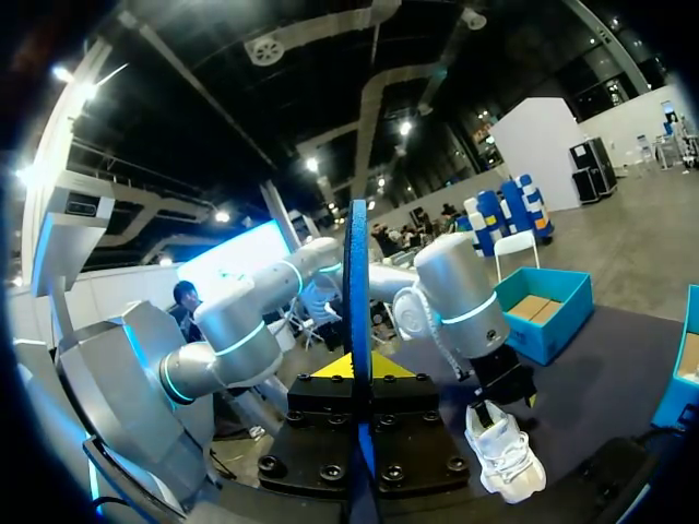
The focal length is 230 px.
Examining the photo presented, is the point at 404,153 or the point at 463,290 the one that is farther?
the point at 404,153

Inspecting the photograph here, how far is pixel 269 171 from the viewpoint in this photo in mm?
5056

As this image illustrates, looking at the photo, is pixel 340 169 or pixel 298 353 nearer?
pixel 298 353

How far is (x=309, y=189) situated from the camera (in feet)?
21.075

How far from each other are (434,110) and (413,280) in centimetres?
721.1

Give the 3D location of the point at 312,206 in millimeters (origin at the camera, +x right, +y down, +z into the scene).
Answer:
(-1588, -1887, 6750)

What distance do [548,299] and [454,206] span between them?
6.359 metres

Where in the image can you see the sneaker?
(505, 459)

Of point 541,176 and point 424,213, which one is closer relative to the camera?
point 541,176

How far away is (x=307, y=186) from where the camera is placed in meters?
6.243

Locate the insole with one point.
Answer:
(357, 284)

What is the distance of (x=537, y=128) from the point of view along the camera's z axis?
132.41 inches

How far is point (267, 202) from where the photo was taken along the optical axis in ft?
18.278

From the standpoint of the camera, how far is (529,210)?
298.2 cm

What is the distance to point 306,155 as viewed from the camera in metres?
5.203

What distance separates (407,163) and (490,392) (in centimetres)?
744.5

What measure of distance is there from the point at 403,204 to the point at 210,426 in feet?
22.862

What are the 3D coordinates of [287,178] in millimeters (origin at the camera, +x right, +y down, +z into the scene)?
(-2074, -2426, 5623)

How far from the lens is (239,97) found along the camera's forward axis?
9.164 ft
